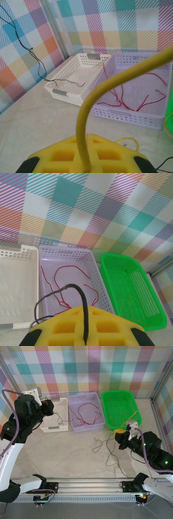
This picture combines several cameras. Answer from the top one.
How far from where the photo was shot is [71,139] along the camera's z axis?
3.21 inches

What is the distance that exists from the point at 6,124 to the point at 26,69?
1.087 feet

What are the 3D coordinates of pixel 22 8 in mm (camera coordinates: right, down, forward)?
(-335, -410, 743)

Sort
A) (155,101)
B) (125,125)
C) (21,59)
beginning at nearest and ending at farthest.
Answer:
(125,125)
(155,101)
(21,59)

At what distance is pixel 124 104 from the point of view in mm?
547

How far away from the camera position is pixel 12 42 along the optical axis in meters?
0.744

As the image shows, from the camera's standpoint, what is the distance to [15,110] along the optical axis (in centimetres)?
71.0

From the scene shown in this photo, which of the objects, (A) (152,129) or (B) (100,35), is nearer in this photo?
(A) (152,129)

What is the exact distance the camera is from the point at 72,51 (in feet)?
3.232

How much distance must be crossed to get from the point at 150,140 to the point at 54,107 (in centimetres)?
40.9

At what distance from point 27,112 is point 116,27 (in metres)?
0.581

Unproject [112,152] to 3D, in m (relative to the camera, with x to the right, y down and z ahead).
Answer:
(0.013, 0.032, 0.071)

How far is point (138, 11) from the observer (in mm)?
584

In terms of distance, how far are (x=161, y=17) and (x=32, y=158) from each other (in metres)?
0.647

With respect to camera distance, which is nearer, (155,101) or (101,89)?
(101,89)

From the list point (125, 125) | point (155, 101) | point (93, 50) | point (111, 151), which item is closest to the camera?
point (111, 151)

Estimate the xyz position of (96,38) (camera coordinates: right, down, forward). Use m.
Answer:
(0.055, -0.263, 0.796)

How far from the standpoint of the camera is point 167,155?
0.388m

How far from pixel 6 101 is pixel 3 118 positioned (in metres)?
0.127

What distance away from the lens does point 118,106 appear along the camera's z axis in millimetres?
552

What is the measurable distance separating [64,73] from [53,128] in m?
0.293

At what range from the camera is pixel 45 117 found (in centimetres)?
61.5
